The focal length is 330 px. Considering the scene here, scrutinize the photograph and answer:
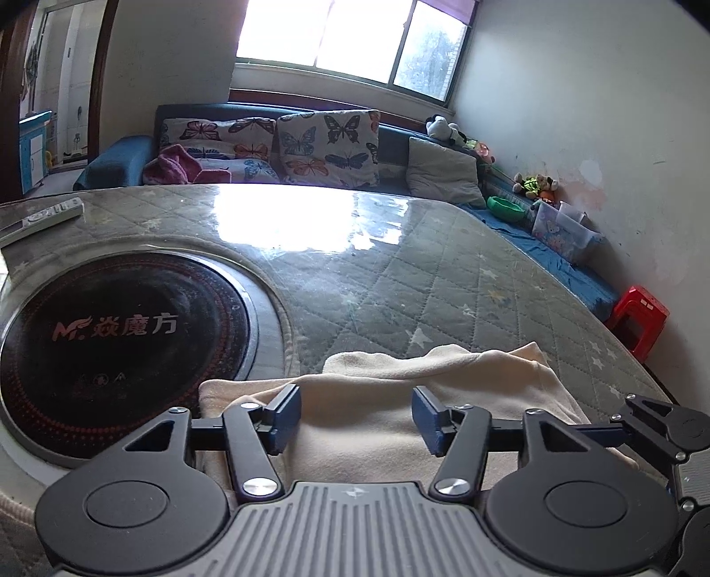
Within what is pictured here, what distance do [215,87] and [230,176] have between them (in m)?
0.755

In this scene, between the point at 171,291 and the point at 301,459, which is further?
the point at 171,291

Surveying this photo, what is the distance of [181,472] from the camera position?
60 mm

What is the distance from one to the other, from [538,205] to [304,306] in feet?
6.924

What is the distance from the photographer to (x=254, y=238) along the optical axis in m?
0.352

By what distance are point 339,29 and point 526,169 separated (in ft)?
6.059

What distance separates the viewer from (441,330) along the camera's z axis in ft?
0.957

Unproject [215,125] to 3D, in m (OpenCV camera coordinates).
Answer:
(-0.698, -0.937, 1.357)

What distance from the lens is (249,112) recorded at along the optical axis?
1.475 meters

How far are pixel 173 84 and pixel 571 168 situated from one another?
251.1 centimetres

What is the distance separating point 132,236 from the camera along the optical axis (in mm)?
302

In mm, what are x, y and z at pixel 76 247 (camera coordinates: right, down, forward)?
(-307, -72, 261)

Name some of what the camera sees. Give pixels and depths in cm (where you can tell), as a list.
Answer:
- remote (40, 219)
- red stool (639, 319): 122.7 cm
- round black cooktop (115, 337): 19.7 cm

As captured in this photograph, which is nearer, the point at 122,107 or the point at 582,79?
the point at 122,107

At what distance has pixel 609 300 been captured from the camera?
1.366m

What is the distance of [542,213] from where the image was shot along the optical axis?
1.761 metres

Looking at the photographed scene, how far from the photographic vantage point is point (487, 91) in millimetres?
2225

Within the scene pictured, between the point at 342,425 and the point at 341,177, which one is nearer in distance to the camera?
the point at 342,425
